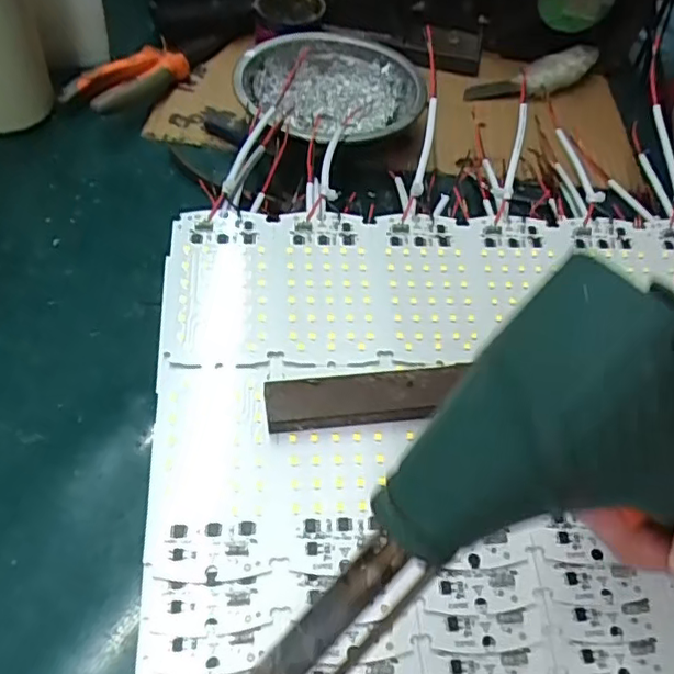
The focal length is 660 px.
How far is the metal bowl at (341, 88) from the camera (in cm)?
46.0
